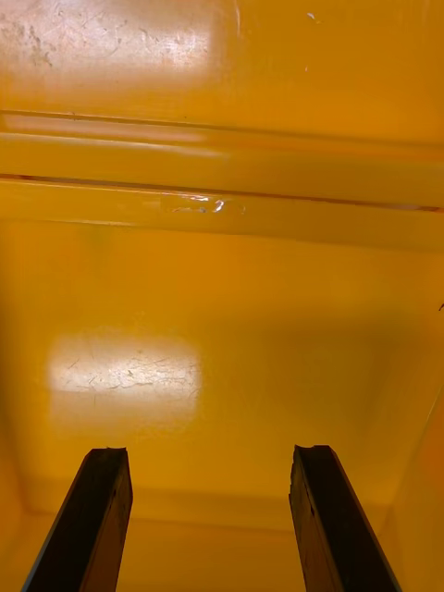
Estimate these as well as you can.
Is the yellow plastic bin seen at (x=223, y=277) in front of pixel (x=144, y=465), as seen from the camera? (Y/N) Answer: Y
